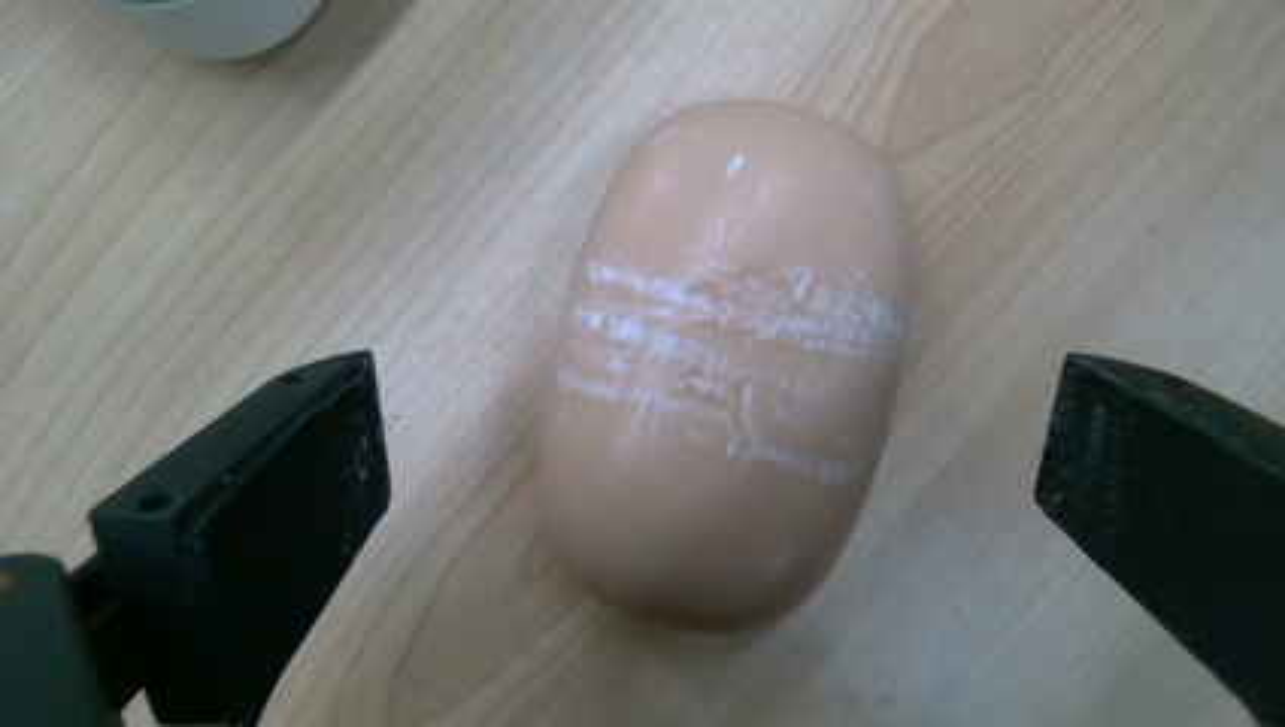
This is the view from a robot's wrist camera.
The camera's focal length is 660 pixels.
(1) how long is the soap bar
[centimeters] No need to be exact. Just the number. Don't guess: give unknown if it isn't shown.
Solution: 9
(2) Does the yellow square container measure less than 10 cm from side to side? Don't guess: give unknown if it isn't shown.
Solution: unknown
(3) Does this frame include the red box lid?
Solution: no
